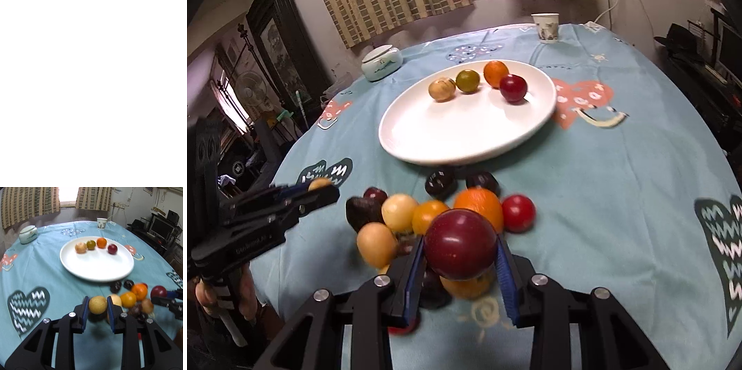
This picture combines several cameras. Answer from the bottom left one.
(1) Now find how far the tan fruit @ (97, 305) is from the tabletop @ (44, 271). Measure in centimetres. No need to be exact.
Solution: ~22 centimetres
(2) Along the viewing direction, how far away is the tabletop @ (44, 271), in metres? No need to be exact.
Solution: ~0.25 metres
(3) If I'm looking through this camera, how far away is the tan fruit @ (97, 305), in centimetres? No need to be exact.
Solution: ~12 centimetres
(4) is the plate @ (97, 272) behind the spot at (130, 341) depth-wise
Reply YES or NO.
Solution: YES
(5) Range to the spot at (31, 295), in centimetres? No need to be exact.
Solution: ~19 centimetres
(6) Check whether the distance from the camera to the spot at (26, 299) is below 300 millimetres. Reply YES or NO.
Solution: YES
